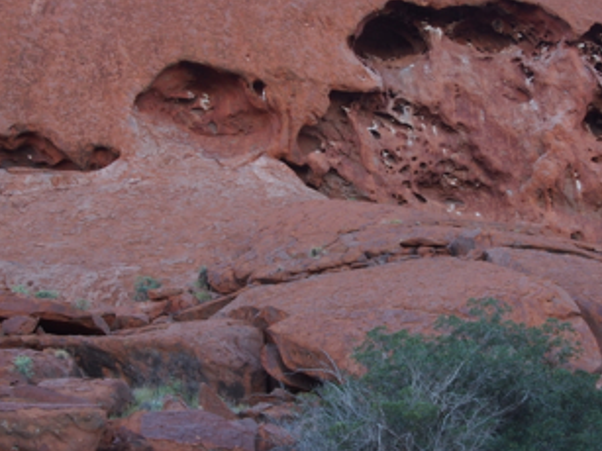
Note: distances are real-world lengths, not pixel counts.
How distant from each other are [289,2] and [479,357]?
1109 centimetres

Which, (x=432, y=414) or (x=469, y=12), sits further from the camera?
(x=469, y=12)

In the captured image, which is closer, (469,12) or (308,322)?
(308,322)

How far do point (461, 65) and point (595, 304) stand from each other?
8.13m

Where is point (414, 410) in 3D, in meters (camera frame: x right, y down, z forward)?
(0.71, 1.15, 6.02)

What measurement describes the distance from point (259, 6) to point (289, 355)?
31.2 feet

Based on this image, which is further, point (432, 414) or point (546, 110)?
point (546, 110)

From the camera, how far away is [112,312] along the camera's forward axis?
10825 mm

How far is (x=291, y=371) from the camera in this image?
870 centimetres

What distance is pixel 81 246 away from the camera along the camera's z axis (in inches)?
523

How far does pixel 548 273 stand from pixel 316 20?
7.68 m

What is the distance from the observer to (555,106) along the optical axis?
55.7 ft

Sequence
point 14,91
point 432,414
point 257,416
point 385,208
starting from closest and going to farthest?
point 432,414 < point 257,416 < point 385,208 < point 14,91

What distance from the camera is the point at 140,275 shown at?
12509mm

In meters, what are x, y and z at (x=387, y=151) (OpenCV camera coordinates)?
(1.50, -1.28, 16.73)

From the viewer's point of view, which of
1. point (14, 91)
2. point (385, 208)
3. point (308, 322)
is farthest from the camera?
point (14, 91)

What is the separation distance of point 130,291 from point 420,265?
3.90m

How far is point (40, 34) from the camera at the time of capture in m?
16.6

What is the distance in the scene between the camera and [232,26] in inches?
653

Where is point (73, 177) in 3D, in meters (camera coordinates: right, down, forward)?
(-3.38, -0.73, 15.08)

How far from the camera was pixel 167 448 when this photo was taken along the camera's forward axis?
6207mm

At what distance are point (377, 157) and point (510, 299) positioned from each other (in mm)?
7563

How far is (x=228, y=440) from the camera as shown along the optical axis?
20.9 feet
